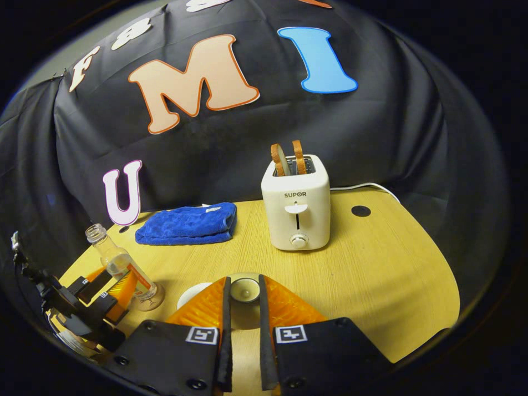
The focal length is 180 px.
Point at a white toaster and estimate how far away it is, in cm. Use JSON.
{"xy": [295, 193], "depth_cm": 27.8}
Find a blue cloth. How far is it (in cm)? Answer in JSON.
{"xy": [189, 225], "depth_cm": 51.7}
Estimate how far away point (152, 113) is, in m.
0.482
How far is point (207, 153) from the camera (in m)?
0.576
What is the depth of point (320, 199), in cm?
27.7
